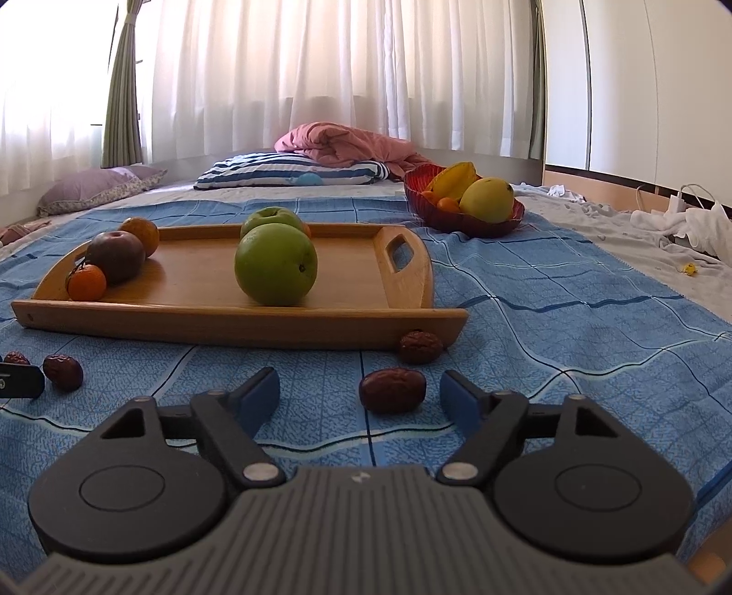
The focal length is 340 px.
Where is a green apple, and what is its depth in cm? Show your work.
Location: (275, 261)
Edges: (234, 264), (317, 264)
Size in pixels = 317 - 234 = 83 px
Physical size ≈ 5.7 cm
Distance = focal length * physical size / size in pixels = 340 * 5.7 / 83 = 23.3 cm
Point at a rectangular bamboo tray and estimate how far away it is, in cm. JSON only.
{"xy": [184, 296], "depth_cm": 25.3}
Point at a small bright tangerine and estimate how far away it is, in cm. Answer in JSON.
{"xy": [85, 283], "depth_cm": 21.8}
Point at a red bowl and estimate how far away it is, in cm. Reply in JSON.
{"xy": [446, 222], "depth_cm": 50.5}
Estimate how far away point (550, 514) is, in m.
0.041
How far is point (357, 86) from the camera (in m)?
1.529
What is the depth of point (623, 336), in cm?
20.7
